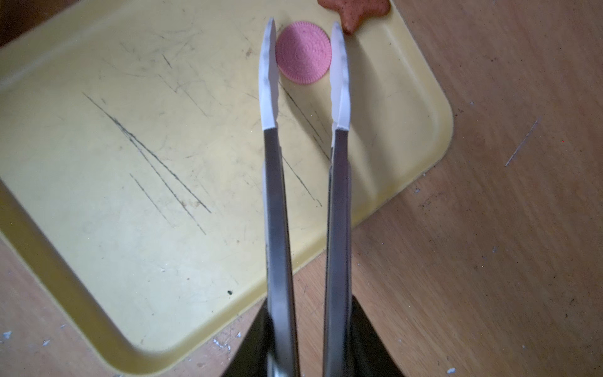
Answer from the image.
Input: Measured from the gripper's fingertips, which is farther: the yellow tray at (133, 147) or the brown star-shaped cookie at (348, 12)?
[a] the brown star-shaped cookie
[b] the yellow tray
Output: [a] the brown star-shaped cookie
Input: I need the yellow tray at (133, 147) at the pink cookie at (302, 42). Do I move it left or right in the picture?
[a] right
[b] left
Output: [a] right
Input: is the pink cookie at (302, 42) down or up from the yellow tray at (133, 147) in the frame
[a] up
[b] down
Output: [a] up
